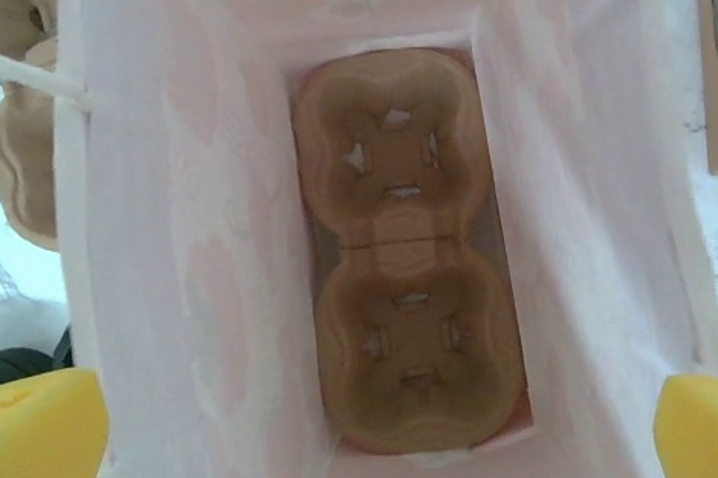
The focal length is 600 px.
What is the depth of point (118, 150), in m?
0.133
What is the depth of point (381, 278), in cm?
32.4
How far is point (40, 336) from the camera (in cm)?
38.7
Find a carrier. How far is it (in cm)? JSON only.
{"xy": [408, 319], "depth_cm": 33.8}
